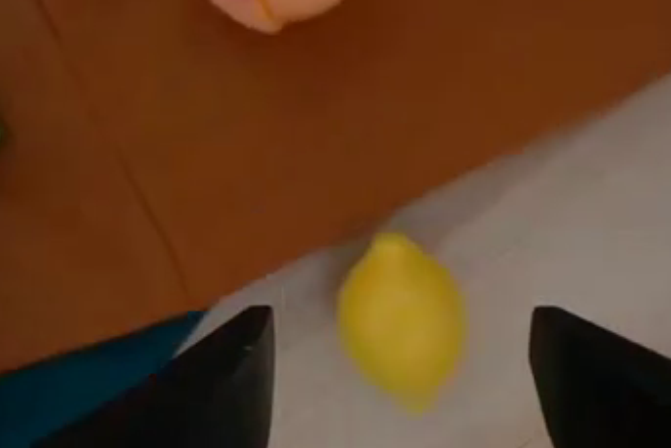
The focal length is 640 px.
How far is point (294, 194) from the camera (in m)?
0.214
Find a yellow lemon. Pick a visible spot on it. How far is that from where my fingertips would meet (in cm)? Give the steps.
Where the fingertips would meet: at (407, 342), depth ≈ 11.0 cm
Yellow lemon: at (398, 310), depth ≈ 19.4 cm
Ahead = object depth - fingertip depth = 19.4 - 11.0 = 8.4 cm
Right of the fingertips ≈ 0.5 cm
Down from the fingertips ≈ 0.5 cm
Total distance = √(ahead² + right² + down²) = √(8.4² + 0.5² + 0.5²) = 8.4 cm
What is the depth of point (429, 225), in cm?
23.0
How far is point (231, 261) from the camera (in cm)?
21.4
